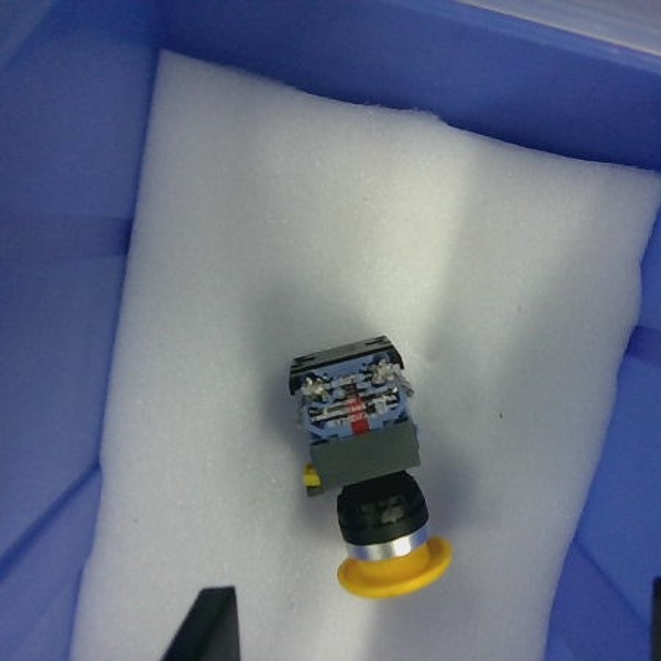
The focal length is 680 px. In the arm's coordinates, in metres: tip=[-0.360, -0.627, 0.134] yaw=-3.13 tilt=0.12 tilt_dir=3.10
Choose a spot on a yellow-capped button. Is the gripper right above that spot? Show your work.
Yellow-capped button: at (359, 469)
Going straight down, the gripper lands at: (409, 521)
Error right in the image ≈ -0.015 m
Error up in the image ≈ 0.018 m
Image right, in the arm's axes = (cos(yaw), sin(yaw)) = (cos(-3.13), sin(-3.13)) = (-1.000, -0.012)
Image up, in the arm's axes = (-sin(yaw), cos(yaw)) = (0.012, -1.000)
Move = error right · image right + error up · image up = -0.015 · (-1.000, -0.012) + 0.018 · (0.012, -1.000) = (0.015, -0.018) m
Goal = tip + move = (-0.360, -0.627) + (0.015, -0.018) = (-0.345, -0.645) m
Length of the move = √(0.015² + (-0.018)²) = 0.023 m
Lined up (within 0.02 m)? 0.023 ≥ 0.02, so no
